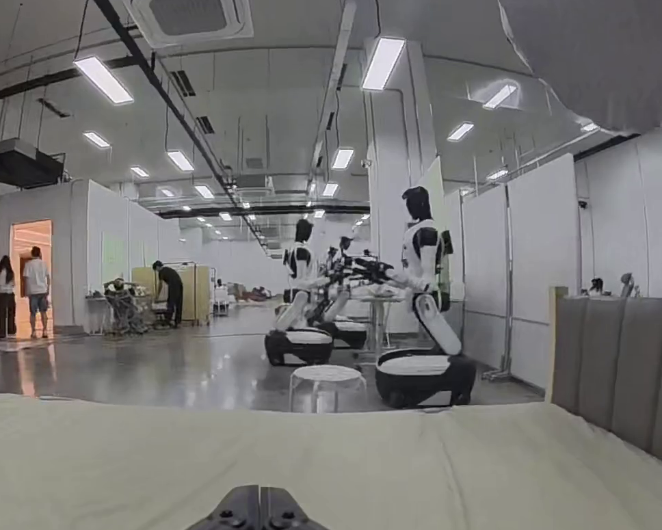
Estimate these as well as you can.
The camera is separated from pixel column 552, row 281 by 2.74 meters.
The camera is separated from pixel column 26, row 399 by 0.99 meters.
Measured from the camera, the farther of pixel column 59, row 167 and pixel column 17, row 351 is pixel column 59, row 167.
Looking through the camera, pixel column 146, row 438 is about 0.79 meters away.
